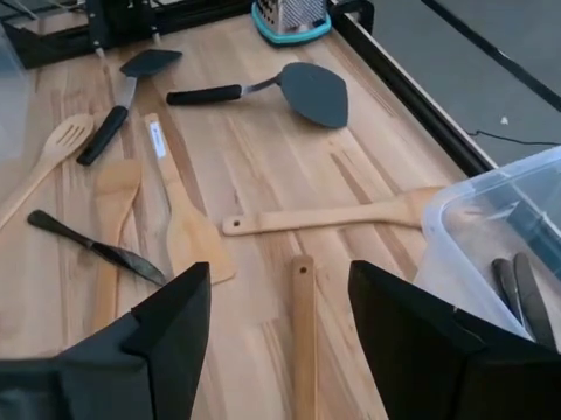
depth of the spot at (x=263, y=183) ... 490 mm.
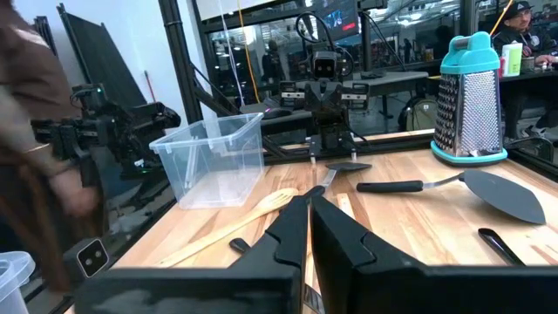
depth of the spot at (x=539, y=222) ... 377 mm.
